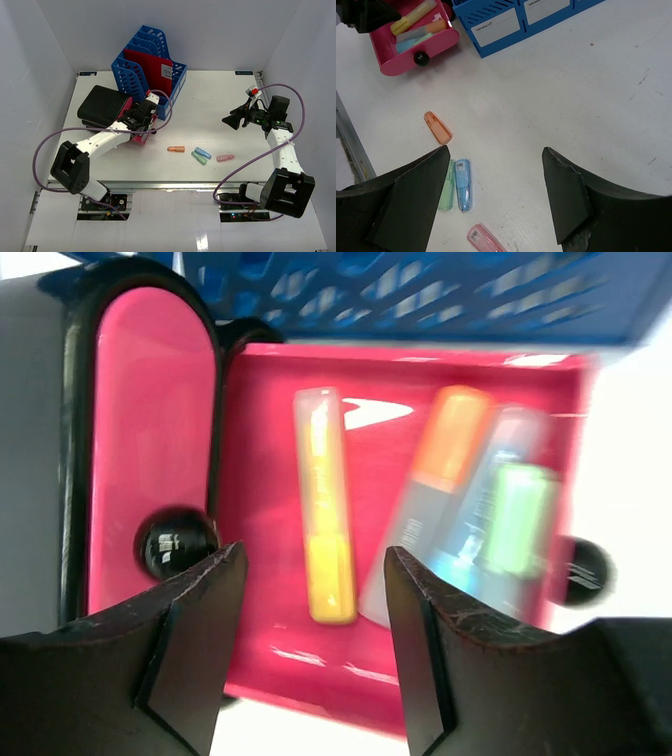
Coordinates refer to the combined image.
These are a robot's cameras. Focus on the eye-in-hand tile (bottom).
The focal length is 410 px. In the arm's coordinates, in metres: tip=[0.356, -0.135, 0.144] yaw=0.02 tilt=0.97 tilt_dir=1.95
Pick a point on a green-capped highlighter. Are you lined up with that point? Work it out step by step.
Green-capped highlighter: pixel (514, 521)
Where the gripper would land if lowered vertically: (378, 540)
Offset right in the picture ≈ 0.063 m
Offset up in the picture ≈ 0.012 m
Picture right, in the arm's axes = (cos(yaw), sin(yaw)) = (cos(0.02), sin(0.02)) = (1.000, 0.020)
Picture up, in the arm's axes = (-sin(yaw), cos(yaw)) = (-0.020, 1.000)
Move = offset right × picture right + offset up × picture up = 0.063 × (1.000, 0.020) + 0.012 × (-0.020, 1.000) = (0.063, 0.013) m
Goal = tip + move = (0.356, -0.135) + (0.063, 0.013) = (0.419, -0.122) m
Length of the move = √(0.063² + 0.013²) = 0.064 m
Lined up (within 0.02 m)? 0.064 ≥ 0.02, so no
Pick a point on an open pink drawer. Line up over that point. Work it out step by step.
Open pink drawer: pixel (263, 462)
Where the gripper would land if lowered vertically: (378, 540)
Offset right in the picture ≈ -0.058 m
Offset up in the picture ≈ 0.040 m
Picture right, in the arm's axes = (cos(yaw), sin(yaw)) = (cos(0.02), sin(0.02)) = (1.000, 0.020)
Picture up, in the arm's axes = (-sin(yaw), cos(yaw)) = (-0.020, 1.000)
Move = offset right × picture right + offset up × picture up = -0.058 × (1.000, 0.020) + 0.040 × (-0.020, 1.000) = (-0.059, 0.039) m
Goal = tip + move = (0.356, -0.135) + (-0.059, 0.039) = (0.297, -0.096) m
Length of the move = √((-0.059)² + 0.039²) = 0.071 m
Lined up before the move (within 0.02 m)? 0.071 ≥ 0.02, so no
